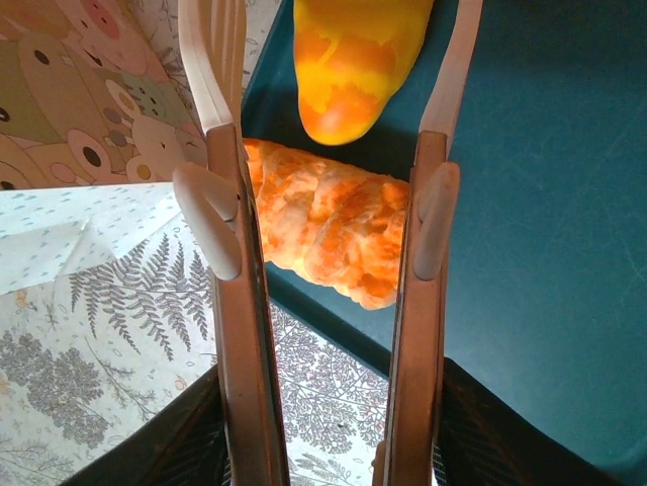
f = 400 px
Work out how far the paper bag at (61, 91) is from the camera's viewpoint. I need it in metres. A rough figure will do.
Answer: 0.16 metres.
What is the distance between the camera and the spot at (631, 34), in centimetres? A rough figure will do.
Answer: 16 centimetres.
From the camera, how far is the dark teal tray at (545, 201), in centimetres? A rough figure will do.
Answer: 18 centimetres.
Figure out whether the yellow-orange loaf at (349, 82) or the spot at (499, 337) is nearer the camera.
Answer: The yellow-orange loaf at (349, 82).
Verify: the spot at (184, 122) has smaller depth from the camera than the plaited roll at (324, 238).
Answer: No.
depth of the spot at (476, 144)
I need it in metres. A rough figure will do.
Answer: 0.19 metres.
